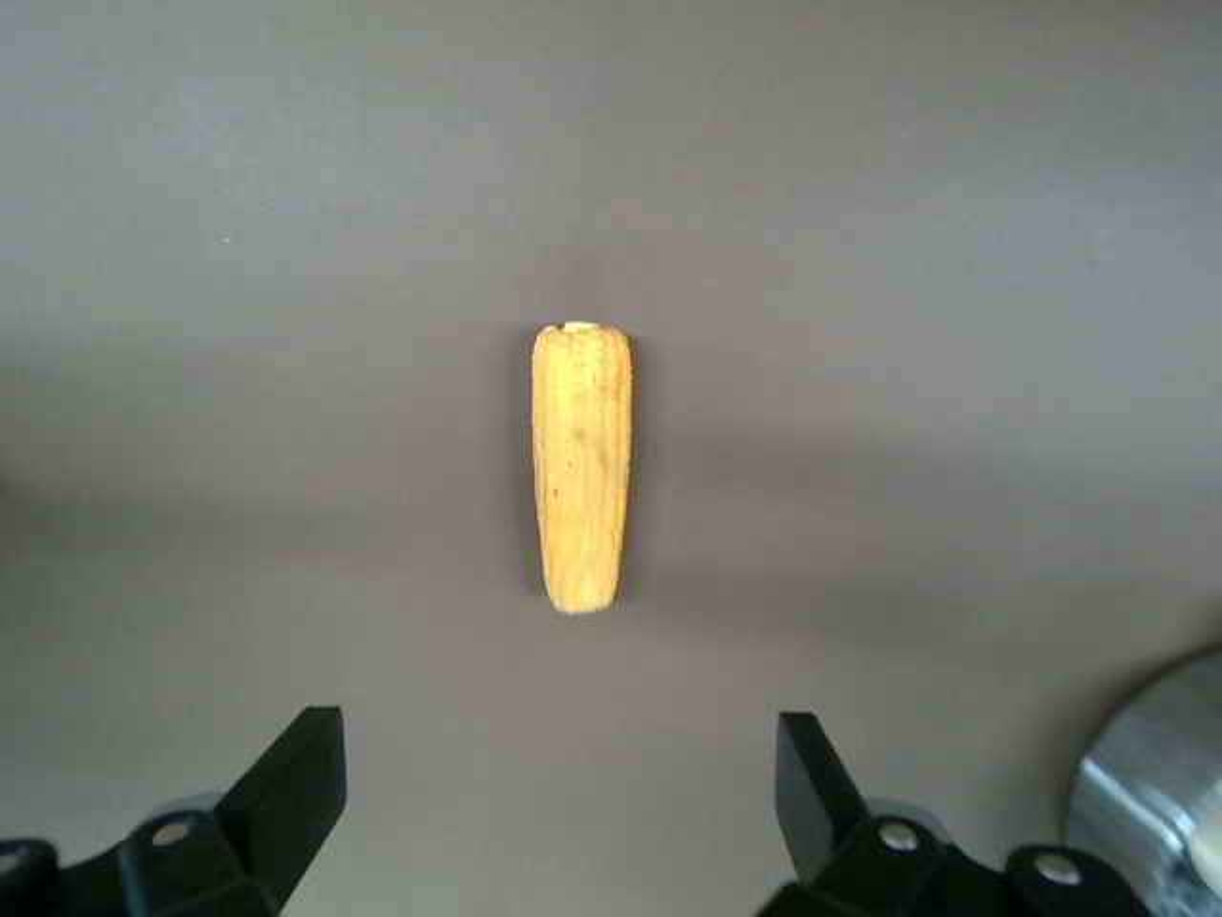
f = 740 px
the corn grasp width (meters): 0.047
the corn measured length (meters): 0.152
